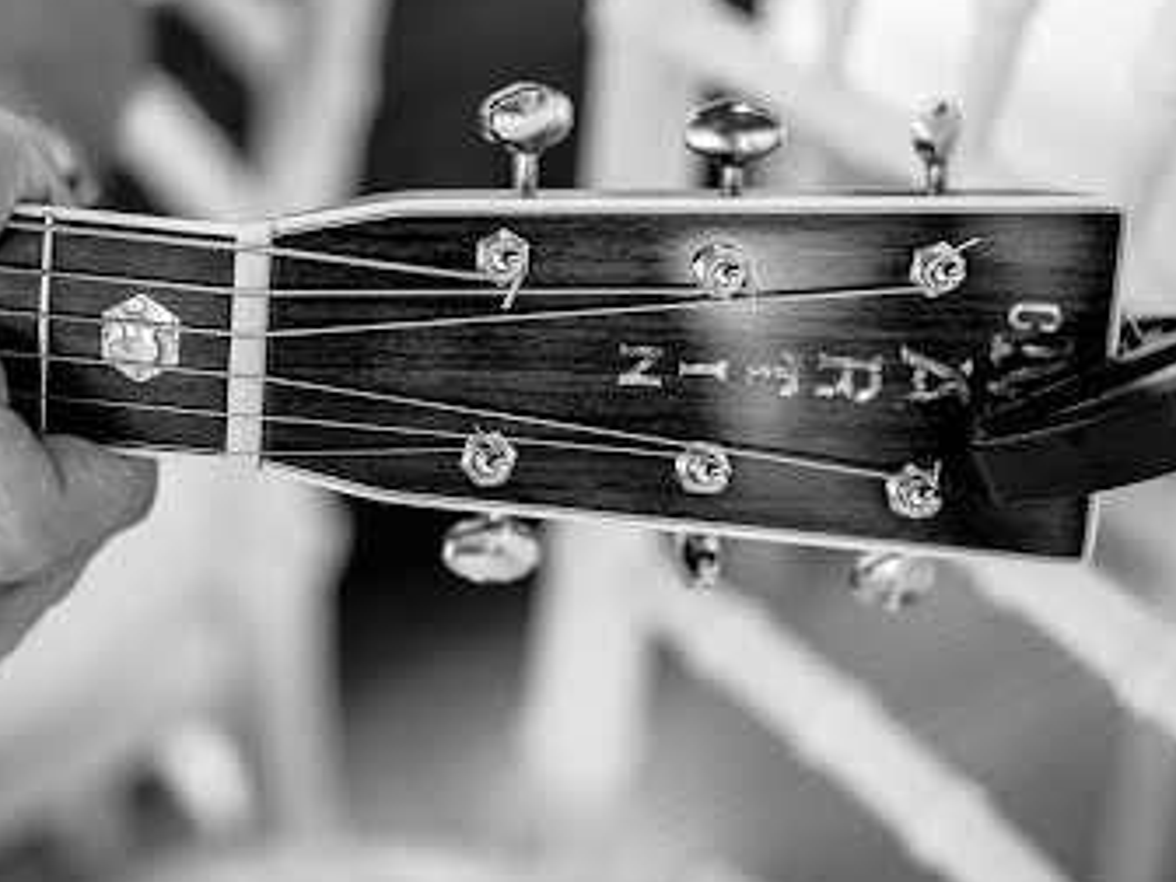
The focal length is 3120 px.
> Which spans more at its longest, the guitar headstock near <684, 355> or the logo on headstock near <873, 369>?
the guitar headstock
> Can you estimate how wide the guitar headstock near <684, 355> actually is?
7.9 centimeters
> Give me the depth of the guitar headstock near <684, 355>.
58.4 centimeters
